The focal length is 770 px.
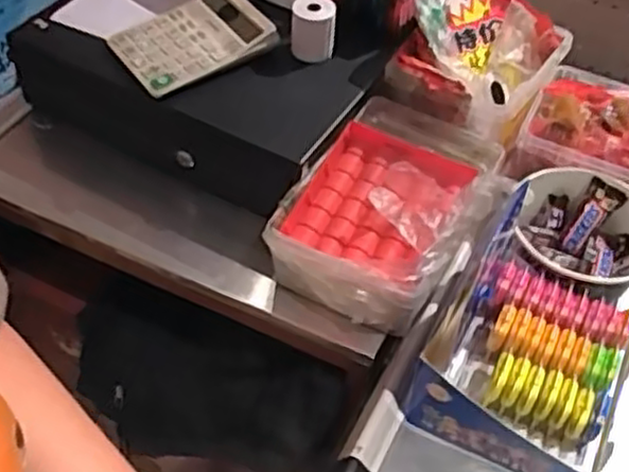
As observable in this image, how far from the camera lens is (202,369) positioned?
944 millimetres

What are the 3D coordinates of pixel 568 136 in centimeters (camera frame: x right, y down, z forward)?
(27.3, -10.7, 82.1)

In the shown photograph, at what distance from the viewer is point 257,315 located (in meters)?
0.81

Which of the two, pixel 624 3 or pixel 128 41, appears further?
pixel 624 3

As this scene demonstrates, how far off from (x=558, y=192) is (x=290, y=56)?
0.35m

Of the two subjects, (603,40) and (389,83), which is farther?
(603,40)

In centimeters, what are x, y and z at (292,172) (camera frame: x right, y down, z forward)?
(-2.3, -6.6, 80.2)

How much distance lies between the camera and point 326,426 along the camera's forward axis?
85.3 centimetres

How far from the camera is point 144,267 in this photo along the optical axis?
851mm

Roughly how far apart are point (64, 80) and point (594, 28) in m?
0.73

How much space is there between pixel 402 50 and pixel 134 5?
34.6 centimetres

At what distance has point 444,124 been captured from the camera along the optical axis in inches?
34.47

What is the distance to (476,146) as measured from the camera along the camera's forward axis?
2.843ft

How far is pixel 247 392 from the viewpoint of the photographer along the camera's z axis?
0.91 meters

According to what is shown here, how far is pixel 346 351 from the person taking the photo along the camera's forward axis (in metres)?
0.78

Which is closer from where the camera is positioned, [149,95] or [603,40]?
[149,95]

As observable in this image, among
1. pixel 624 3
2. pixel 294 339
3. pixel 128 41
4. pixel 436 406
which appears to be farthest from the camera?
pixel 624 3

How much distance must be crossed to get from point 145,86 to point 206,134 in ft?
0.28

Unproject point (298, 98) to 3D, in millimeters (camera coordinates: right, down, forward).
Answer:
(-18, -157, 875)

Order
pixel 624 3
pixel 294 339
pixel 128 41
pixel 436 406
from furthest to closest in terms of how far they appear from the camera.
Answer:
pixel 624 3 → pixel 128 41 → pixel 294 339 → pixel 436 406

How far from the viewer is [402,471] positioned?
697mm

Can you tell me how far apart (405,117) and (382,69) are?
61 millimetres

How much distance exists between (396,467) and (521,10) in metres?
0.57
